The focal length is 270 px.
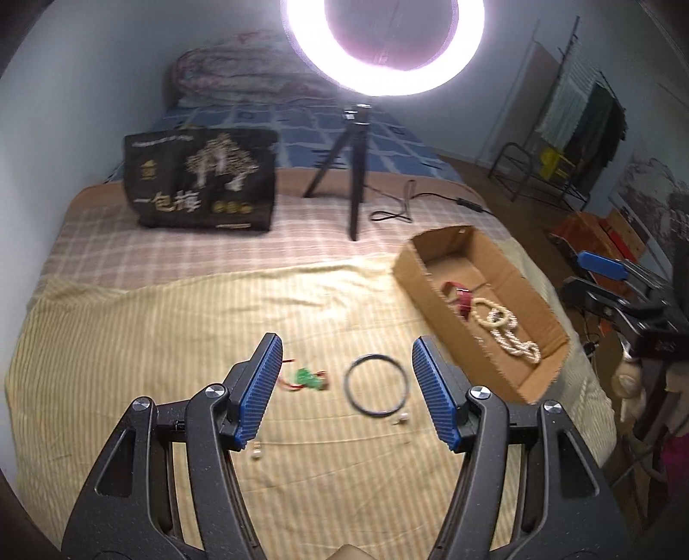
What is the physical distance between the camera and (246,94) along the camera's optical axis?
816mm

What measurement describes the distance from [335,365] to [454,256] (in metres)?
0.28

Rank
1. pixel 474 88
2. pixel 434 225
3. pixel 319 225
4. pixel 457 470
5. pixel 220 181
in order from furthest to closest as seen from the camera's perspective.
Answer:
pixel 474 88 > pixel 434 225 > pixel 319 225 > pixel 220 181 > pixel 457 470

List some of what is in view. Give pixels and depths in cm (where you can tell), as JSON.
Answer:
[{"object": "black ring", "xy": [376, 384]}, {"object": "black printed bag", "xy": [200, 179], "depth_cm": 30.4}, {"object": "small pearl stud", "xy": [403, 418], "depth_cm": 24.1}]

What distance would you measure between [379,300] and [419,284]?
56mm

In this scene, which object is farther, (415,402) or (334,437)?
(415,402)

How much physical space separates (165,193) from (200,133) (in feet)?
0.32

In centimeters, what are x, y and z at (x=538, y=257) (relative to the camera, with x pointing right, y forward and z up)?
(111.1, 123.1, 8.3)

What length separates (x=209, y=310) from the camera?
272 mm

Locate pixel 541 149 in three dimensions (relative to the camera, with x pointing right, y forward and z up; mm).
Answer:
(1668, 1617, 1036)

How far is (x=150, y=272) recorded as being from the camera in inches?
11.00

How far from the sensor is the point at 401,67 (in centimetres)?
26.6

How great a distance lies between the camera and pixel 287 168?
1.699ft

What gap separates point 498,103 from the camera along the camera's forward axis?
1.55 meters

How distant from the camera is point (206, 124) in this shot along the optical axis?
0.67 metres

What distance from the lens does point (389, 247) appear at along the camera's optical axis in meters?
0.42
